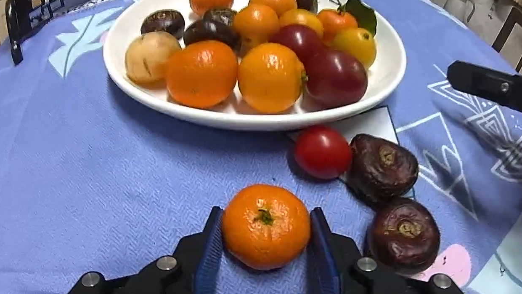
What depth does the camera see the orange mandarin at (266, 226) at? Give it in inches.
It's about 3.9 inches away.

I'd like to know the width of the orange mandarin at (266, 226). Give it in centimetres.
I'd put it at 3.8 centimetres.

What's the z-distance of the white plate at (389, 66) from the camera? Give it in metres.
Roughly 0.180 metres from the viewpoint.

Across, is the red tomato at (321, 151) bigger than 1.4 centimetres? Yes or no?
yes

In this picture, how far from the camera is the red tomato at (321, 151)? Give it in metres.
Estimated at 0.130 metres.

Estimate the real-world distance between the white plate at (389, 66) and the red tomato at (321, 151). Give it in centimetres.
I'd say 10.9 centimetres.

